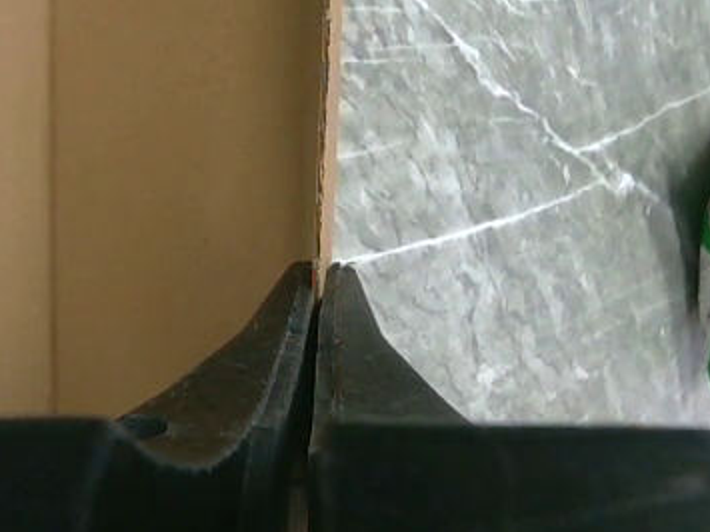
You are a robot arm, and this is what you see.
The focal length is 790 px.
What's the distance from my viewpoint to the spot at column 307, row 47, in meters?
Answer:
0.171 m
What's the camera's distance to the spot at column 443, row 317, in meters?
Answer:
0.339 m
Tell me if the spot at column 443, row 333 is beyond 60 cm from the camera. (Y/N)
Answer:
N
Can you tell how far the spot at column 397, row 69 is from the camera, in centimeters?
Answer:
30.2 cm
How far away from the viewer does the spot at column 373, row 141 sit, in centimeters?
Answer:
29.9 cm
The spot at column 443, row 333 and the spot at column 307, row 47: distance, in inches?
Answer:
7.6 in
